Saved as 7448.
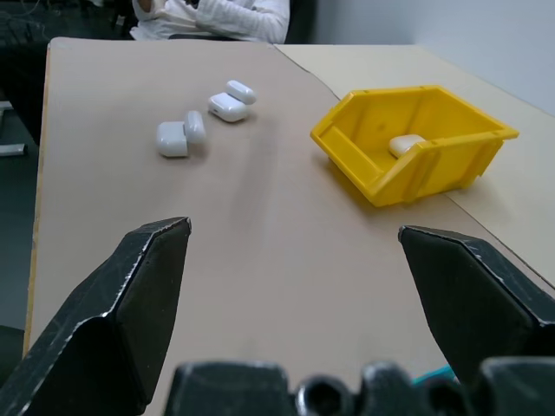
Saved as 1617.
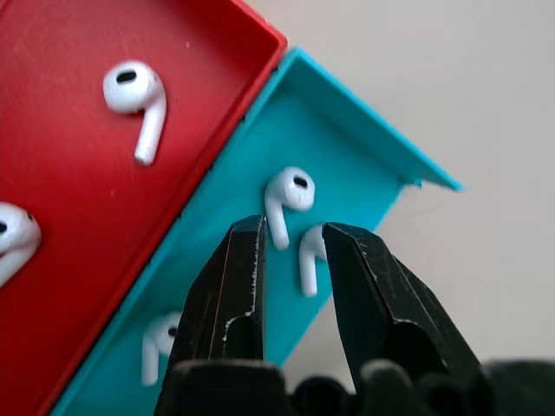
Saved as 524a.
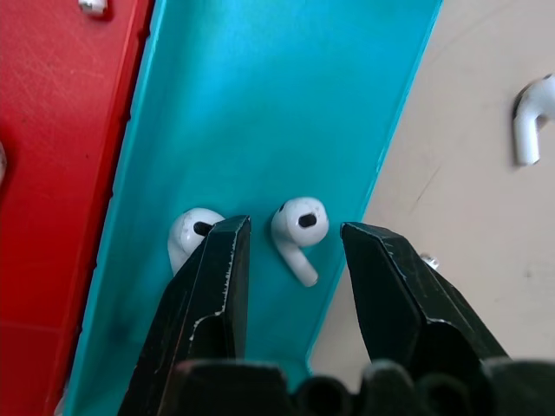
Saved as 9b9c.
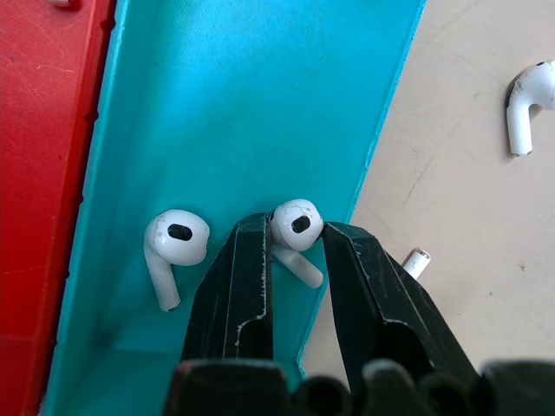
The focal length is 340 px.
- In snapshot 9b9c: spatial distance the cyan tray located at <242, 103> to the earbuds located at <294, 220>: 3.5 cm
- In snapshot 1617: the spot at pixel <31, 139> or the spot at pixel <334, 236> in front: the spot at pixel <334, 236>
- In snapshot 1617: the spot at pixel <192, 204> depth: 10.8 cm
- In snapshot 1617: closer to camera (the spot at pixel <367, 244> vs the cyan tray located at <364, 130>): the spot at pixel <367, 244>
